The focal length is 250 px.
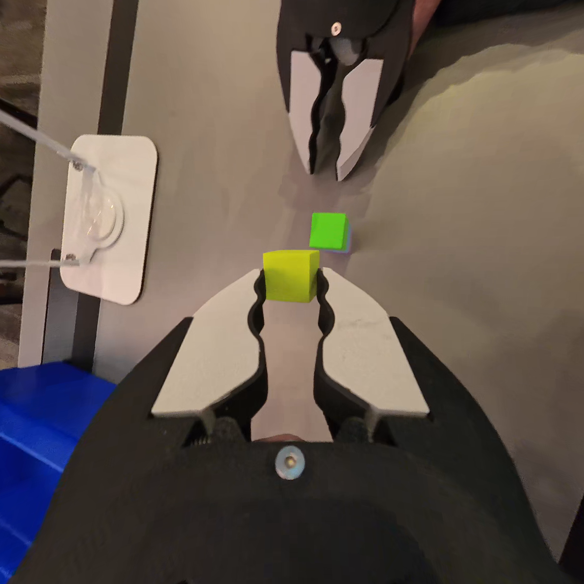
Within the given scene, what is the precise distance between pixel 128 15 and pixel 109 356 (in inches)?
18.49

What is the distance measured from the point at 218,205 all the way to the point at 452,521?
0.32 m

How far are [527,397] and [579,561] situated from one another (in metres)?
0.14

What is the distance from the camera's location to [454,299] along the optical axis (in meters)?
0.23

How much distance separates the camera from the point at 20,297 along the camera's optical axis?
1.40 metres

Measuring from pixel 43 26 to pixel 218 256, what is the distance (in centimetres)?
230.8

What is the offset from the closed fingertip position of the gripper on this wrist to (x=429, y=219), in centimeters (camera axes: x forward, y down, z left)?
(8.7, -5.8, -12.9)

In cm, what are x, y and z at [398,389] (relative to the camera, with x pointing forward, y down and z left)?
(6.7, 2.7, -2.9)

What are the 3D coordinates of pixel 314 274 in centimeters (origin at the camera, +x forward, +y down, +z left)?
(13.5, -0.9, -1.2)

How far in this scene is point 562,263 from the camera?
0.20m

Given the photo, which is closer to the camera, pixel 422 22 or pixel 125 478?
pixel 125 478

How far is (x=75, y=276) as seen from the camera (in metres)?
0.38

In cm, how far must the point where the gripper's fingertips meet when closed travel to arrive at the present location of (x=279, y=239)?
14.4

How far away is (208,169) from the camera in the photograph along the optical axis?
11.85 inches

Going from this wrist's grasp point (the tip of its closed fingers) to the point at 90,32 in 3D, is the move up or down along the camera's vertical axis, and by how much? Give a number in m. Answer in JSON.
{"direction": "up", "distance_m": 0.360}

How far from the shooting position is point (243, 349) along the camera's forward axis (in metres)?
0.08

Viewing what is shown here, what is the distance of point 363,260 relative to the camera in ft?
0.82

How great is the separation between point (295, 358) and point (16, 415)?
0.30 metres

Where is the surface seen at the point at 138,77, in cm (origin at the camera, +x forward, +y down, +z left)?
(32.7, -28.6, 20.5)

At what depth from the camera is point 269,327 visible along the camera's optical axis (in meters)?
0.28

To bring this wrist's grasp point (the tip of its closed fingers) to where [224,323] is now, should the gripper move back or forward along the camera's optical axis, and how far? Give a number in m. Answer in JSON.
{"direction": "back", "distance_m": 0.053}

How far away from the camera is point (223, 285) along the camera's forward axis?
0.30 metres

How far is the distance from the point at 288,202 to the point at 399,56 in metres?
0.14

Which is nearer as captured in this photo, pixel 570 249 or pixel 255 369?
pixel 255 369

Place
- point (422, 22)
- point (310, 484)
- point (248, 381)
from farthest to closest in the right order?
point (422, 22) > point (248, 381) > point (310, 484)

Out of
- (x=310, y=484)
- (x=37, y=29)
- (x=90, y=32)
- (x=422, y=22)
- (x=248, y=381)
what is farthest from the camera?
(x=37, y=29)
